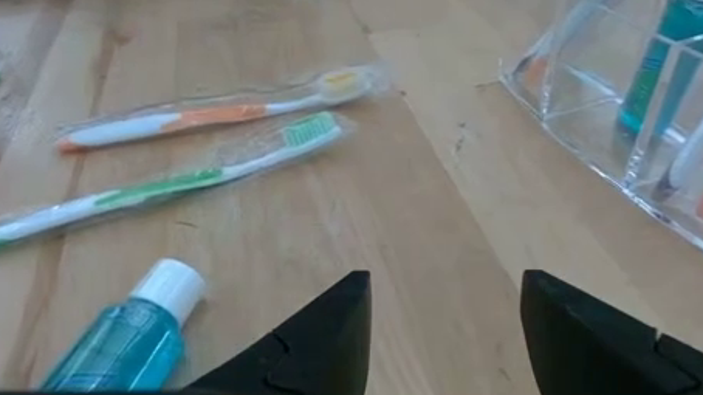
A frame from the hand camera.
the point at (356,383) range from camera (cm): 9
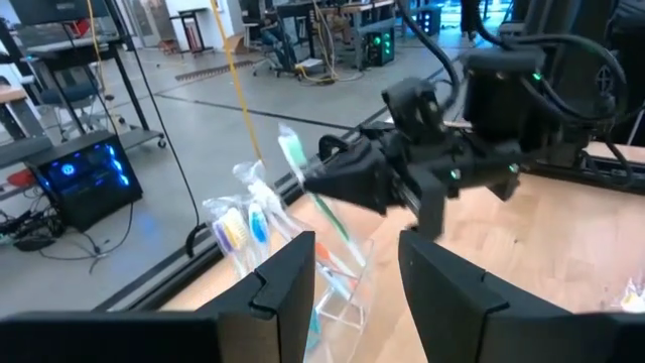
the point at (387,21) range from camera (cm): 467
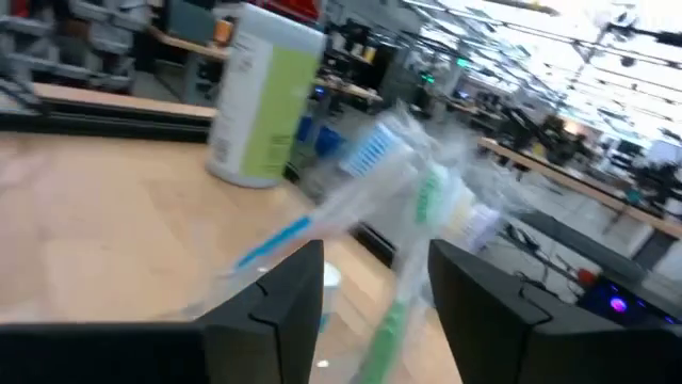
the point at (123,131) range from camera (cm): 45
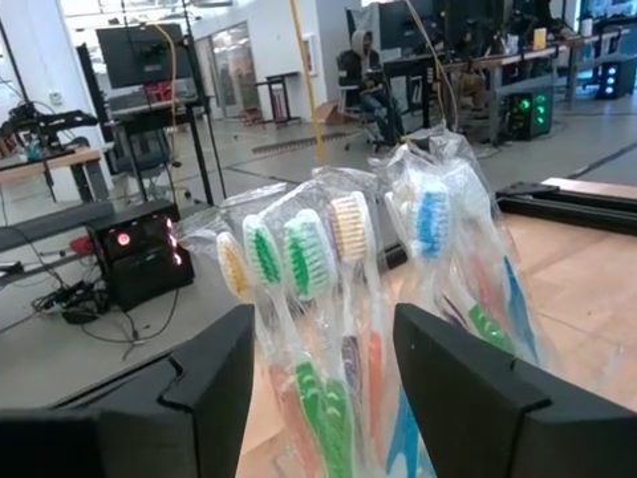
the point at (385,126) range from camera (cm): 471
